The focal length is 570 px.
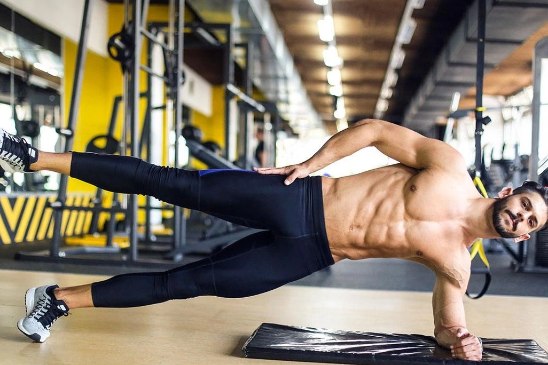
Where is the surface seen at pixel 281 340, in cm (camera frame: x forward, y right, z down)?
(225, 3, 63)

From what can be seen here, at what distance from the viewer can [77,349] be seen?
84.3 inches

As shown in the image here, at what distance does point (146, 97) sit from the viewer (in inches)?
231

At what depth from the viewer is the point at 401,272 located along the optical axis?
479 cm

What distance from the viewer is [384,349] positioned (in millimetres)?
2170

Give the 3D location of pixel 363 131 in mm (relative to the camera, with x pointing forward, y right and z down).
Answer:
(2171, 342, -194)

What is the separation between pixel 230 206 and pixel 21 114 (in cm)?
507

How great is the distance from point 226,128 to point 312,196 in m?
3.99

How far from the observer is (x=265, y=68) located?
9785 mm

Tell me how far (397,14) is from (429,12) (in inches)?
17.3

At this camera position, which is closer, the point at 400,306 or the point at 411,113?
the point at 400,306

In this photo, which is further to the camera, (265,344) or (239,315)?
(239,315)

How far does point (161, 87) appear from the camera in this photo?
8502 mm

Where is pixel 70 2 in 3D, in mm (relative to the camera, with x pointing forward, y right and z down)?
(7196, -2547, -2252)

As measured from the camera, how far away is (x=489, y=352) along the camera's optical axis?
2.22 metres

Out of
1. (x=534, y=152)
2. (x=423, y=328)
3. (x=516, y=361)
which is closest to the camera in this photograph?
(x=516, y=361)

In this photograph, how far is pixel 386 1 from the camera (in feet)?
25.0

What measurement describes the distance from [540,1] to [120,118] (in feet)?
19.8

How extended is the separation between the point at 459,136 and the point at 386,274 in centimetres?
1134

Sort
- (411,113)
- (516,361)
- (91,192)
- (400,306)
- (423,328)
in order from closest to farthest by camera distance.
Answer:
1. (516,361)
2. (423,328)
3. (400,306)
4. (91,192)
5. (411,113)

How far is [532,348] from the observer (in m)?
2.27

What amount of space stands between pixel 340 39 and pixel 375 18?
1.28 meters

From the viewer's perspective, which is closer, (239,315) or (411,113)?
(239,315)
